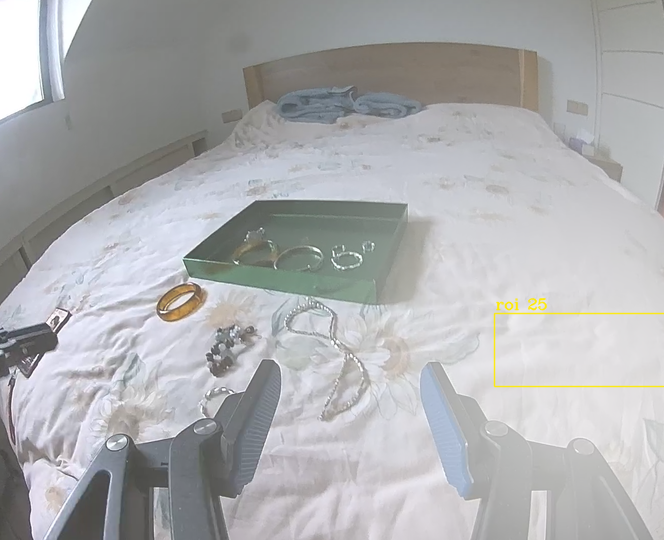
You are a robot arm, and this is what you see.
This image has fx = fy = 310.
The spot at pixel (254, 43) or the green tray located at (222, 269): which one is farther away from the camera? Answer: The spot at pixel (254, 43).
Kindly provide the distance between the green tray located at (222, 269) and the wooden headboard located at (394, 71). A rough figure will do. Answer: Roughly 6 feet.
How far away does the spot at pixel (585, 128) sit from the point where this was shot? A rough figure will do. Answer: Roughly 5 feet.
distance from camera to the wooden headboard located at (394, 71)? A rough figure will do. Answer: Roughly 5 feet.
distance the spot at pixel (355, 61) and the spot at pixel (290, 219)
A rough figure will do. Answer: Roughly 5 feet.
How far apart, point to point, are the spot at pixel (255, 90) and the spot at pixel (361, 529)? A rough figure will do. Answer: Roughly 7 feet.
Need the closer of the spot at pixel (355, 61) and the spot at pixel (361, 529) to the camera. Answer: The spot at pixel (361, 529).
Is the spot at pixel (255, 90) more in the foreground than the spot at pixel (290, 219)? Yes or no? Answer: No.
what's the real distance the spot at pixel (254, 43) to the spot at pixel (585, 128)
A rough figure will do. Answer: Roughly 7 feet.
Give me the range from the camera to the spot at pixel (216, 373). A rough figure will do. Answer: Roughly 1 foot.
